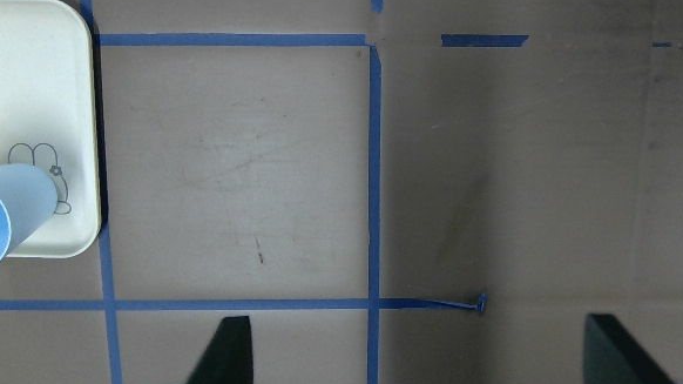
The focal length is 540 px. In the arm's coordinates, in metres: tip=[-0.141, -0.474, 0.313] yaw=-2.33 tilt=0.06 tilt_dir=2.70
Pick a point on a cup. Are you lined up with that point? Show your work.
Cup: at (27, 188)
Going straight down, the gripper lands at: (385, 133)
Error right in the picture ~ -0.289 m
Error up in the picture ~ -0.033 m
Picture right, in the arm's axes = (cos(yaw), sin(yaw)) = (cos(-2.33), sin(-2.33)) = (-0.688, -0.725)
Picture up, in the arm's axes = (-sin(yaw), cos(yaw)) = (0.725, -0.688)
Move = error right * picture right + error up * picture up = -0.289 * (-0.688, -0.725) + (-0.033) * (0.725, -0.688) = (0.175, 0.232) m
New position = tip + move = (-0.141, -0.474) + (0.175, 0.232) = (0.034, -0.242) m
Distance to move = sqrt(0.175**2 + 0.232**2) = 0.291 m
Lined up (within 0.02 m)? 0.291 >= 0.02, so no
